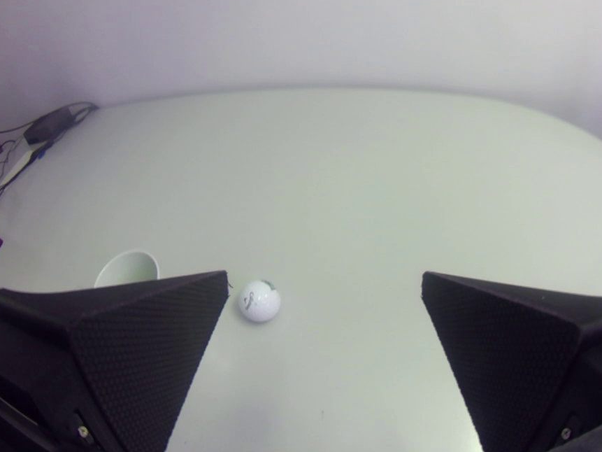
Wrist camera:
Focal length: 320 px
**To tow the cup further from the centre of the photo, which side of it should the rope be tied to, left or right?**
left

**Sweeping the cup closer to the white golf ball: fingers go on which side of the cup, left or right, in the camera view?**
left

